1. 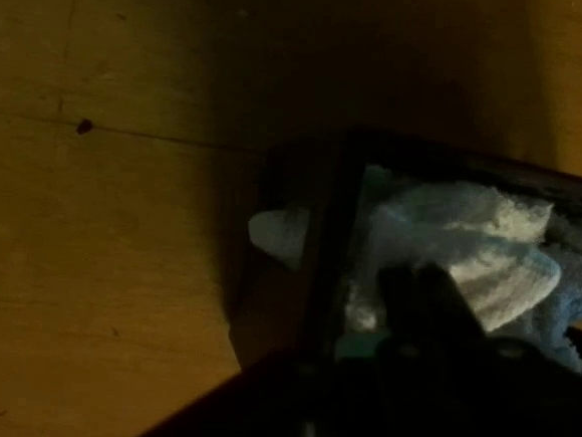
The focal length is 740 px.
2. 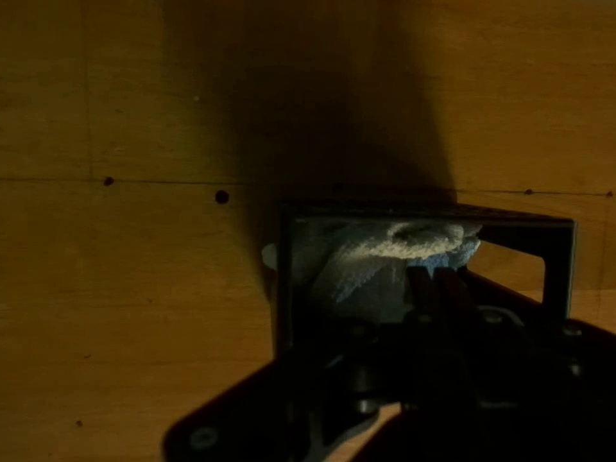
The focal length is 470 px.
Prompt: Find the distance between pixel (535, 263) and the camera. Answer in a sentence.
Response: Pixel (535, 263) has a depth from the camera of 14 inches.

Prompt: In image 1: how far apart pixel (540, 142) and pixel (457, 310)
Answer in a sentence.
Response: Pixel (540, 142) and pixel (457, 310) sit about 8 inches from each other.

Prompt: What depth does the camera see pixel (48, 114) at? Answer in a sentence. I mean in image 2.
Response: The image puts pixel (48, 114) at a depth of 12 inches.

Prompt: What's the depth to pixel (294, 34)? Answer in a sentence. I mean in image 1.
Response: Pixel (294, 34) sits 12 inches from the camera.

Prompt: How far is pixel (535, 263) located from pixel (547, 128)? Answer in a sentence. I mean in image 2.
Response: Pixel (535, 263) and pixel (547, 128) are 4 inches apart.

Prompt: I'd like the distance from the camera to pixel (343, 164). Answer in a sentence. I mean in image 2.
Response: Pixel (343, 164) appears at a camera distance of 13 inches.

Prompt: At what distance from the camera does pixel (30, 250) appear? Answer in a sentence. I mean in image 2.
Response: The camera is separated from pixel (30, 250) by 12 inches.

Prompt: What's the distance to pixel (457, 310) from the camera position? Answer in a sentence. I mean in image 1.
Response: Pixel (457, 310) lies at roughly 6 inches from the camera.

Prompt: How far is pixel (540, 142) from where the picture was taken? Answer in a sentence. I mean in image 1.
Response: The z-distance from the camera to pixel (540, 142) is 13 inches.

